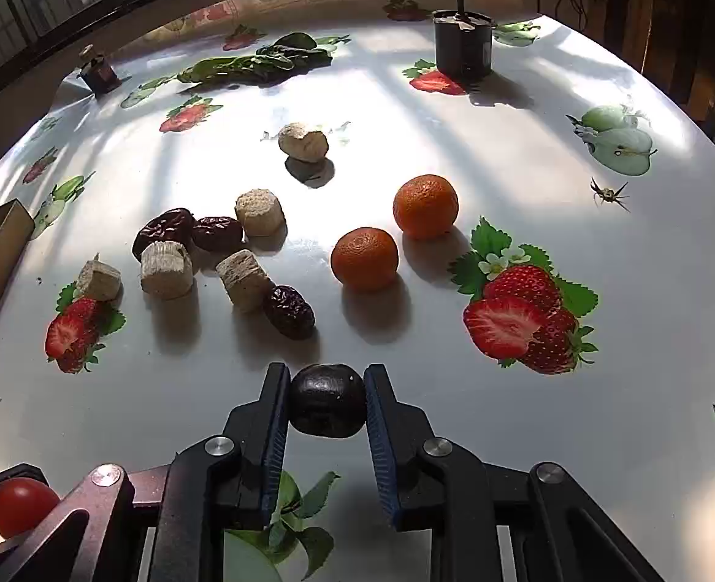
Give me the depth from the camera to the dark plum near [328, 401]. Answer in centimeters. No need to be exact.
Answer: 11 cm
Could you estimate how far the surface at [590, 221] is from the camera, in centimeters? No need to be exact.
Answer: 19 cm
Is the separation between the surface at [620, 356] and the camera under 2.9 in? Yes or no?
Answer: no
